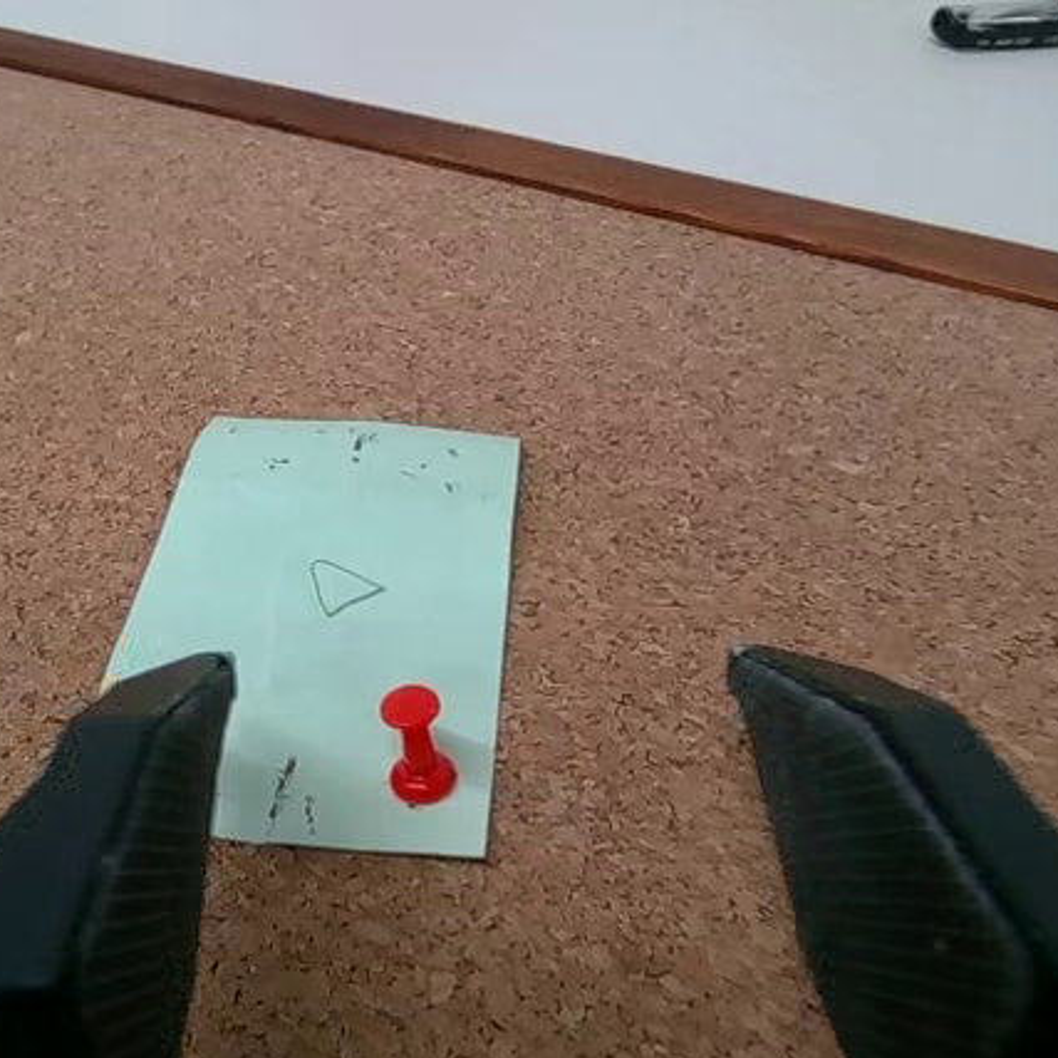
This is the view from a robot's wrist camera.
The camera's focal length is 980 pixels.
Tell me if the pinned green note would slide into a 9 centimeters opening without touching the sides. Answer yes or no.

Yes

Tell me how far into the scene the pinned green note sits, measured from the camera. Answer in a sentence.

The camera depth at the pinned green note is 13.0 centimeters.

